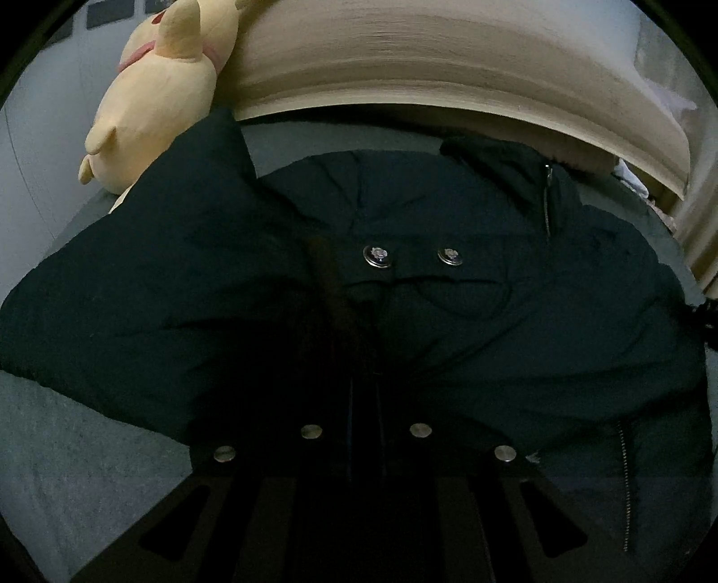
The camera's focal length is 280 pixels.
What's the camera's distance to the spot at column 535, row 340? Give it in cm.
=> Approx. 14.4 cm.
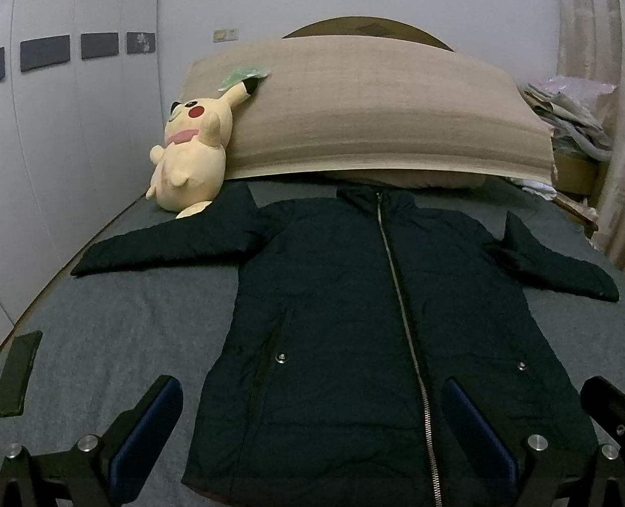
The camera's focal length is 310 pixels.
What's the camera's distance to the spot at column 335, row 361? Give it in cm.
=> Approx. 33.0 cm.
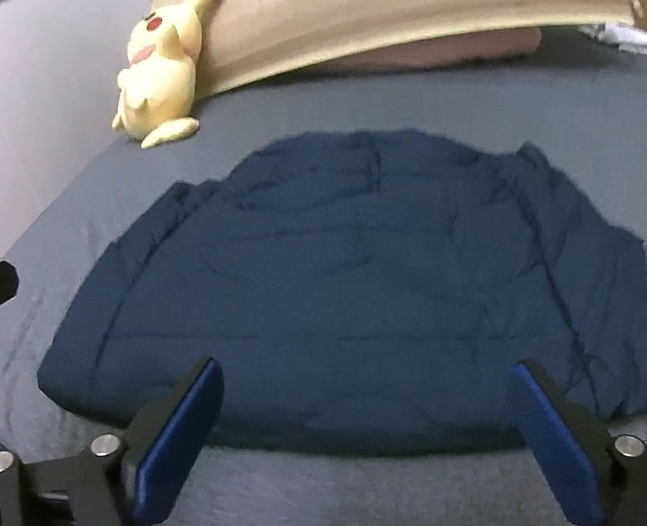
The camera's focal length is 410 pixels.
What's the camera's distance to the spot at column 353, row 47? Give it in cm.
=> Approx. 74.3 cm.
